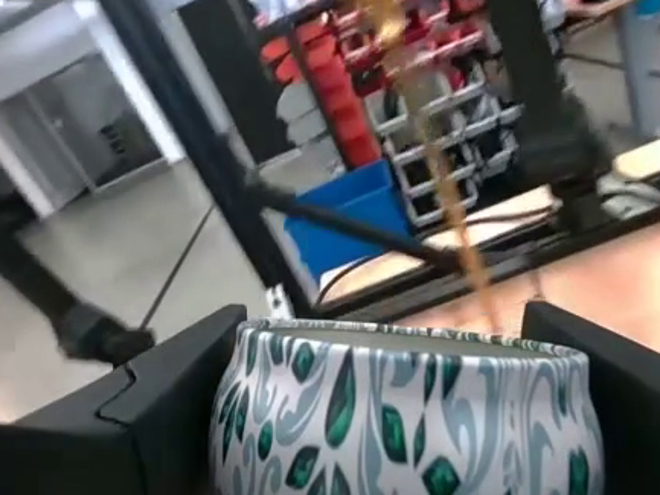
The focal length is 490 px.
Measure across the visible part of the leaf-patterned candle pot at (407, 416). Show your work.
Actual size ≈ 5.7 cm
Edges: (212, 414), (595, 414)
Size in the image = 595 - 212 = 383 px
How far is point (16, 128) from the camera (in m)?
5.214
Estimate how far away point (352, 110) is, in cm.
257.5
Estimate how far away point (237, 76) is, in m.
4.565
